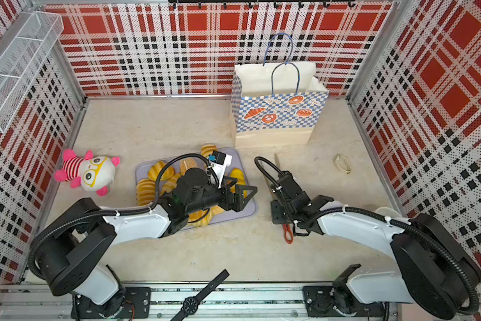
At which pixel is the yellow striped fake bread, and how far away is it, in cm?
(237, 173), 95.1 cm
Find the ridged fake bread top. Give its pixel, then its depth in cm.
(207, 150), 100.8 cm
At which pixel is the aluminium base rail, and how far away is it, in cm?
(230, 313), 74.0 cm
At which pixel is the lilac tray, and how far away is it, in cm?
(190, 179), 65.8 cm
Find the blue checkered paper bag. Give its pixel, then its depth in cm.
(276, 100), 88.8 cm
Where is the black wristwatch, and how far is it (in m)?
(191, 305), 0.742 m
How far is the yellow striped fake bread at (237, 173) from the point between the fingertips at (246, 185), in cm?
14.4
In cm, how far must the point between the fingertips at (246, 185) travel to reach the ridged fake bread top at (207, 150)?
24.2
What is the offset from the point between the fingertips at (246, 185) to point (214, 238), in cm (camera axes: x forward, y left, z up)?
5.1, 8.6, -17.0
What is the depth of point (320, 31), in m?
1.041
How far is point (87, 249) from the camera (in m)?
0.442
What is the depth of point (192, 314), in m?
0.730
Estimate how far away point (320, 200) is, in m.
0.654
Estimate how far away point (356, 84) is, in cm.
119.2
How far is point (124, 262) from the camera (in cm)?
82.4
